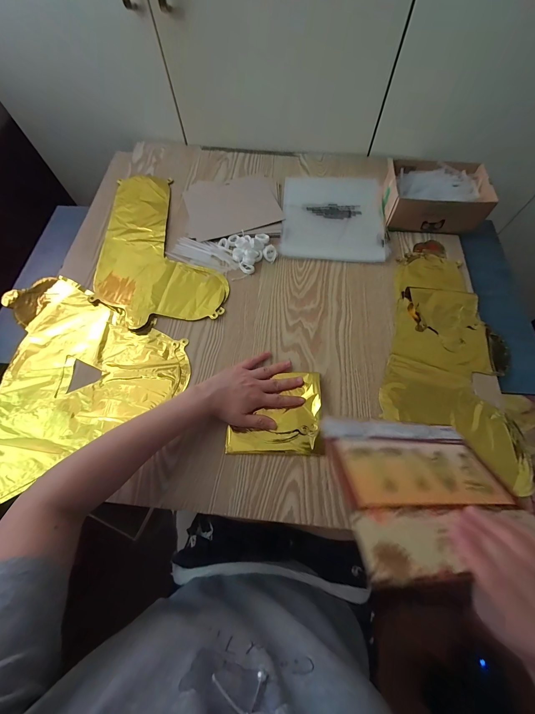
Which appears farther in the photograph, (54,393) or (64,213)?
(64,213)

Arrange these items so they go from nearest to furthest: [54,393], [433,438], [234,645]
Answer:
[234,645], [433,438], [54,393]

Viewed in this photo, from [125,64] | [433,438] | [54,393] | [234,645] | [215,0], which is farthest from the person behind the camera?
[125,64]

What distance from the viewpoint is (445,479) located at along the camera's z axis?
0.278 metres

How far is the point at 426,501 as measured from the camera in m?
0.250

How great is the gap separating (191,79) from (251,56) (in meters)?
0.159

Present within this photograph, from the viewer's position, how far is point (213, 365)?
0.449 m

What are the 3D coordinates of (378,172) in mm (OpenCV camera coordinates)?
(268, -444, 643)

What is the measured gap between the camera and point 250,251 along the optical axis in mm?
522

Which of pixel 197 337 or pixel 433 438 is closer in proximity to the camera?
pixel 433 438

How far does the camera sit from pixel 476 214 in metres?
0.520

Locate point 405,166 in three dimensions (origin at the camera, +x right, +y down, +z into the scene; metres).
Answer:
(0.290, -0.399, 0.561)

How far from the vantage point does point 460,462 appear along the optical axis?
11.93 inches

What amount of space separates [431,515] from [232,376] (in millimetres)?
286

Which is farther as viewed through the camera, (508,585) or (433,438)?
(433,438)

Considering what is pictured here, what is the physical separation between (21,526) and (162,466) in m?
0.152

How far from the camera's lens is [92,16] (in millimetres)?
771

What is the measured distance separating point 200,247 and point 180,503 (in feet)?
1.528

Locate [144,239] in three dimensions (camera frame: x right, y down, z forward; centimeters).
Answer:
(-25.9, -24.7, 56.4)

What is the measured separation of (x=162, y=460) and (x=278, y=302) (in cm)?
32.6

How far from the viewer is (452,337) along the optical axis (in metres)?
0.459

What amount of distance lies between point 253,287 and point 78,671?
1.640ft

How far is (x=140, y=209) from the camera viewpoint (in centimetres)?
59.6
